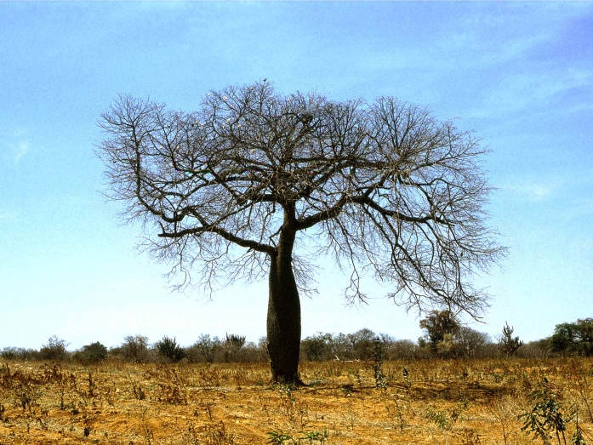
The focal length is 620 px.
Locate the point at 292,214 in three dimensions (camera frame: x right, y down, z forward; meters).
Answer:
(-0.09, -0.16, 12.75)

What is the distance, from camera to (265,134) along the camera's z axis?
11.9m

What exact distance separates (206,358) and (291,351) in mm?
14132

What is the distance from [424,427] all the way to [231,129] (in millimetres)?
6831

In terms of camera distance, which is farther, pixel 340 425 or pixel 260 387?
pixel 260 387

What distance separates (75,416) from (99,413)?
11.4 inches

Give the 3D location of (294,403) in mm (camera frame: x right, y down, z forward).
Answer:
(-26, 2795, 9617)

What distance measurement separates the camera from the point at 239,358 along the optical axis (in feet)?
83.2

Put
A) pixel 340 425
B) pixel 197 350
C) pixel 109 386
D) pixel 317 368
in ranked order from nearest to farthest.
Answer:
pixel 340 425
pixel 109 386
pixel 317 368
pixel 197 350

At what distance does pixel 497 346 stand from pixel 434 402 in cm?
2112

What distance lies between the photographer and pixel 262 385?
1232 cm

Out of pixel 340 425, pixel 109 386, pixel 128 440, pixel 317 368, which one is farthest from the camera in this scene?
pixel 317 368

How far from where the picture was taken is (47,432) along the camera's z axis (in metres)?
6.76

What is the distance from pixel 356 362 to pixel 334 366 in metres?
2.38

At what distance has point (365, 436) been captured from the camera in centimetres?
696

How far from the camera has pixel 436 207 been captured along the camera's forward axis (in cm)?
1169

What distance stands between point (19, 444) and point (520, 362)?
14.1m

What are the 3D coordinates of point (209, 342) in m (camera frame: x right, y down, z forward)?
(-4.31, 5.95, 30.91)

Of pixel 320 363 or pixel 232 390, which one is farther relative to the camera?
pixel 320 363

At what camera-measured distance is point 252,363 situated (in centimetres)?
1920

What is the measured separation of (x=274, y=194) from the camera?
1232cm

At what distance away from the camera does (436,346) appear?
31.3 m
